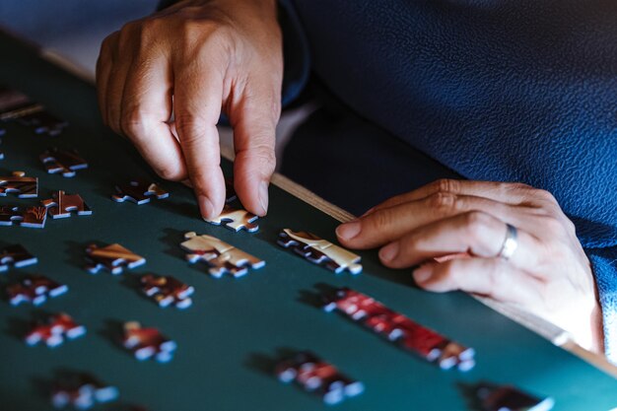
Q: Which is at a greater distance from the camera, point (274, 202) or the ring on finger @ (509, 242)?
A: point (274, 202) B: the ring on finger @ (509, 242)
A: A
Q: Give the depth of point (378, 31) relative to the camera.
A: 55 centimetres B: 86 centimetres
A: B
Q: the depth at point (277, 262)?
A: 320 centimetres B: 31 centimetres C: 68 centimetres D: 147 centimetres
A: C
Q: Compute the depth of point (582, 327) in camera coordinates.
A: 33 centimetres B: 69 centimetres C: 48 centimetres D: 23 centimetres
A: B
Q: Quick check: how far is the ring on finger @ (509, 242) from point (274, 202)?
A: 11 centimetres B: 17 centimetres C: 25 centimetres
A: B
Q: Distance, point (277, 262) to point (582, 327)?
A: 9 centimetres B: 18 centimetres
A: B
